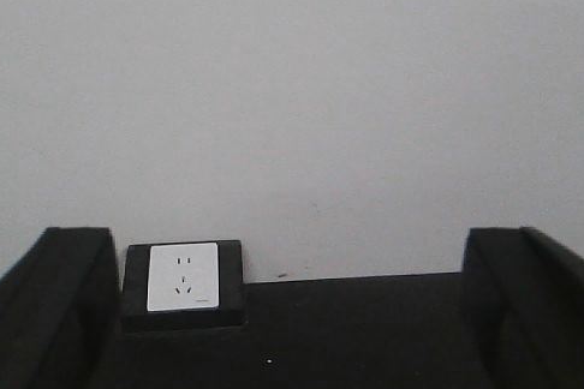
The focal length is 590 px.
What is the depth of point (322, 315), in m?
0.704
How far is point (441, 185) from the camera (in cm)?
82.4
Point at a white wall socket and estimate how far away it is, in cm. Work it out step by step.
Position in the image: (183, 281)
Opposite edges: (148, 278), (217, 275)
Apparent size = sqrt((217 - 148)**2 + (278 - 275)**2) = 69 px
True size ~ 8.3 cm
Depth = focal length * true size / apparent size = 590 * 8.3 / 69 = 71.0 cm
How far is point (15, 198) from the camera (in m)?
0.744
